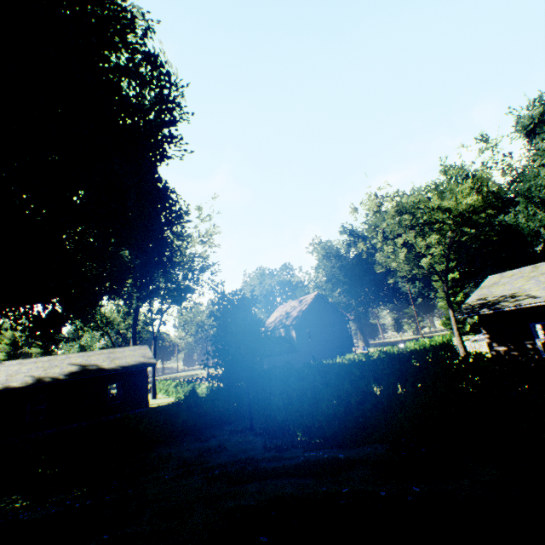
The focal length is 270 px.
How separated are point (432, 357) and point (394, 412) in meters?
2.30

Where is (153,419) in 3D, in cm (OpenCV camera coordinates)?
(-691, 855, 1586)

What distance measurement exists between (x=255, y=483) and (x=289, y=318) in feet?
116

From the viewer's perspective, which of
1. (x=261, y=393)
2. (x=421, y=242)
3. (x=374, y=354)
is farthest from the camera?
(x=421, y=242)

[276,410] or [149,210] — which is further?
[149,210]

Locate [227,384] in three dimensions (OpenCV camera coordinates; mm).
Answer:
(-2538, 6357, 15469)

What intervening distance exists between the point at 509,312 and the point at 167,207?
949 inches

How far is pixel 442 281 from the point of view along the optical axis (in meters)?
32.7

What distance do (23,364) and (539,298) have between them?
117 ft

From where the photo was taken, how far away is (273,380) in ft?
50.7

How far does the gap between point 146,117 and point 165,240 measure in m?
12.1

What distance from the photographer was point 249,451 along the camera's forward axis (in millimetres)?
12227

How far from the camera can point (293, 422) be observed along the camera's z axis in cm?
1396

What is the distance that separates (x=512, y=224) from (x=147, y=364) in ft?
199

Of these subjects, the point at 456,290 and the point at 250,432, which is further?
the point at 456,290

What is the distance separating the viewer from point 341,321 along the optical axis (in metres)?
42.4

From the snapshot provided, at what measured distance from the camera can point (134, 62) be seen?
13.3 m

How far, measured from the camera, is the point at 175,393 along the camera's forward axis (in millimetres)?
34094

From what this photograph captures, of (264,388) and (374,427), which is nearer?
(374,427)

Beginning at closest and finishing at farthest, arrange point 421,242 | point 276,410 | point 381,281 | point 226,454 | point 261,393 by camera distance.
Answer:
1. point 226,454
2. point 276,410
3. point 261,393
4. point 421,242
5. point 381,281

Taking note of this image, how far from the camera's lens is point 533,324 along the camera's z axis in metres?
13.1

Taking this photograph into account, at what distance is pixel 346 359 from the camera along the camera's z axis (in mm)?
24844

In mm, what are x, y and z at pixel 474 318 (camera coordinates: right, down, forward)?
(36576, 8239, 49281)
